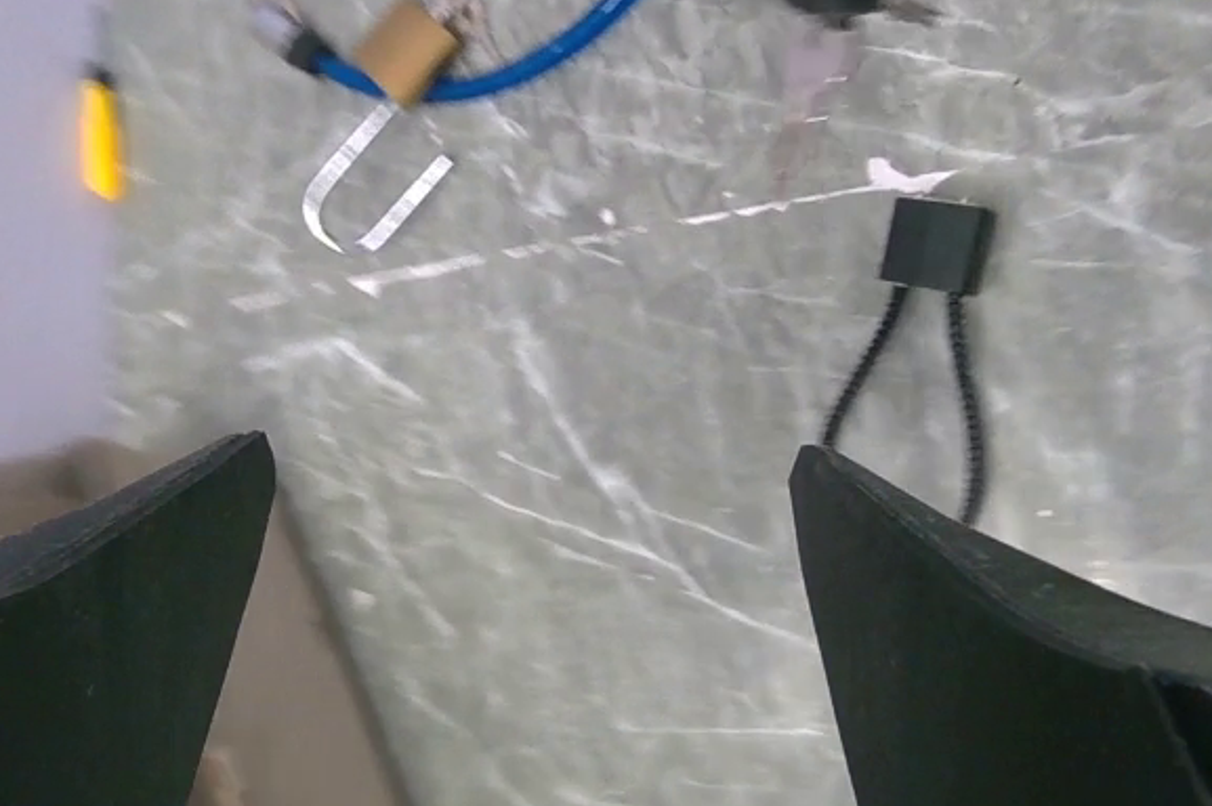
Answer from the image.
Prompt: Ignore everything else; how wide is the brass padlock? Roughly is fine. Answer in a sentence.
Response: My estimate is 46mm.

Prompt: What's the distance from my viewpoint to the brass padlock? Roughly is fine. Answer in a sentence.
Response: It's 475mm away.

